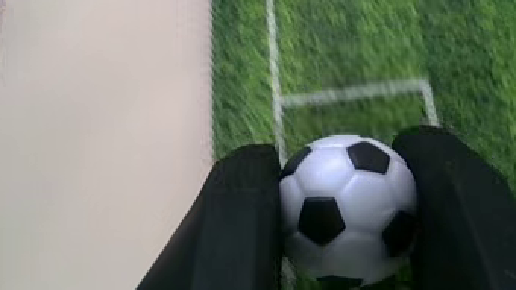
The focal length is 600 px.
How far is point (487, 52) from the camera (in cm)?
12.4
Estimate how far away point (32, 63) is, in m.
0.134
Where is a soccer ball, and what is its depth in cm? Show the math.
Location: (349, 207)
Endpoints: (348, 135), (348, 278)
Span in the image = 278 - 135 = 143 px
Physical span ≈ 2.0 cm
Depth = focal length · physical span / span in the image = 600 · 2.0 / 143 = 8.4 cm
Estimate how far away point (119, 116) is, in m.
0.126
